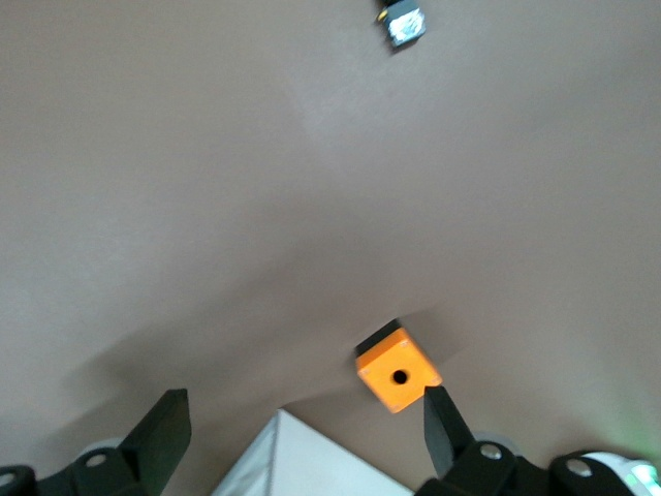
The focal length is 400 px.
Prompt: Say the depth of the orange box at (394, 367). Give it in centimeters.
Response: ~48.8 centimeters

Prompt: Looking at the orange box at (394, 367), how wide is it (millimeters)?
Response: ~78 millimeters

